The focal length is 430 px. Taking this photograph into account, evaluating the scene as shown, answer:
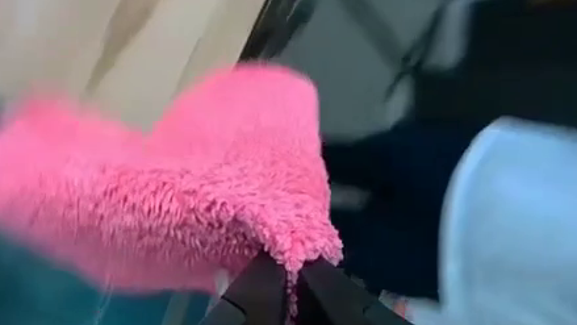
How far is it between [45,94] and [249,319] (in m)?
0.351

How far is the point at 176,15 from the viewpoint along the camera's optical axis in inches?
16.92

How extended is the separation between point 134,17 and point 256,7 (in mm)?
157

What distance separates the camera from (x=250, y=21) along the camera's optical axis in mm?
500

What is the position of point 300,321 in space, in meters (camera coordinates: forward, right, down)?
(0.085, 0.002, 0.032)

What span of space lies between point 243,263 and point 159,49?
0.359m

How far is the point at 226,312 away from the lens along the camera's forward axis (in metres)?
0.067

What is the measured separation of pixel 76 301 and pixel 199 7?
0.314 meters

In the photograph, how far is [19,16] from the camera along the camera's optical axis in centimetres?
32.6

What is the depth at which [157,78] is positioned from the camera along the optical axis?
1.376 feet

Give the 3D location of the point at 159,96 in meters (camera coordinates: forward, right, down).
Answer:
(0.422, -0.129, -0.066)

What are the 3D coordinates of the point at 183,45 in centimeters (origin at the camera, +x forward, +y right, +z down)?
(43.9, -10.9, -12.0)

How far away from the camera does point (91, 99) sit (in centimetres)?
37.2

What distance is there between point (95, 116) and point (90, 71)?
0.039 m

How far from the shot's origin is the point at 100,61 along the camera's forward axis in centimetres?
37.6

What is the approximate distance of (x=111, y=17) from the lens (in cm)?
38.1

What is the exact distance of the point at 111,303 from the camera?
1.201ft
